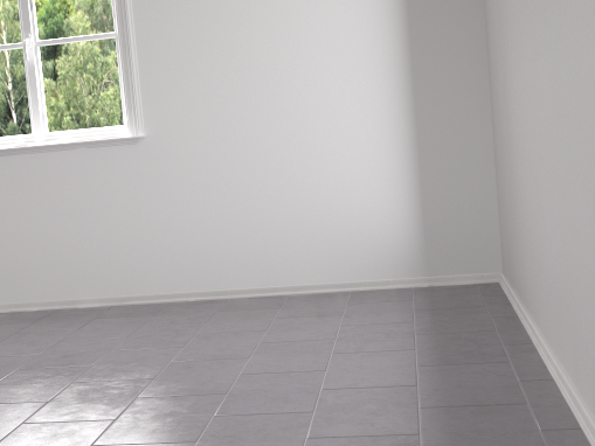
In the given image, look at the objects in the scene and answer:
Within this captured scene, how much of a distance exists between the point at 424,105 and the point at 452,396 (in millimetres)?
2197

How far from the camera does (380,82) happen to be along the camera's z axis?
16.6 feet

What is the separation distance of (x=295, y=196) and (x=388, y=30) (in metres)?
0.92

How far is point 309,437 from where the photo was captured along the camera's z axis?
2828 millimetres

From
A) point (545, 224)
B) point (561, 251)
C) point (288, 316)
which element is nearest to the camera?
point (561, 251)

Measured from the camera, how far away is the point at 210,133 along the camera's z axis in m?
5.16

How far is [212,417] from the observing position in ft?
10.2

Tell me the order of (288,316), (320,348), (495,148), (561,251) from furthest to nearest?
(495,148), (288,316), (320,348), (561,251)

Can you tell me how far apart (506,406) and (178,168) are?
263 cm

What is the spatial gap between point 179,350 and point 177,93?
1588 millimetres

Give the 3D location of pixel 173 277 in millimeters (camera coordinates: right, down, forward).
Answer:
(-632, 277, 5252)

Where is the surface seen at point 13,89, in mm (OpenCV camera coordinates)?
(-1521, -718, 5449)

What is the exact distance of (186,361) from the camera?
3871 millimetres

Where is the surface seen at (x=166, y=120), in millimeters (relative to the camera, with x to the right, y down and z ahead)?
(-658, -514, 5171)

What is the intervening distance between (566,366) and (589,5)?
1.21m

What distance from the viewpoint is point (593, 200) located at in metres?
2.43

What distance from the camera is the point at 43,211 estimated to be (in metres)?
5.28

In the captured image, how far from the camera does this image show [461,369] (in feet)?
11.3

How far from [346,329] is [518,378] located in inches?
41.9

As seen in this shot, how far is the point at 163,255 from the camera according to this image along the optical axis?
525 cm

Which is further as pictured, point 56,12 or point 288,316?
point 56,12

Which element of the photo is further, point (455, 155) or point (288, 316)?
point (455, 155)

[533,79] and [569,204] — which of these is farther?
[533,79]
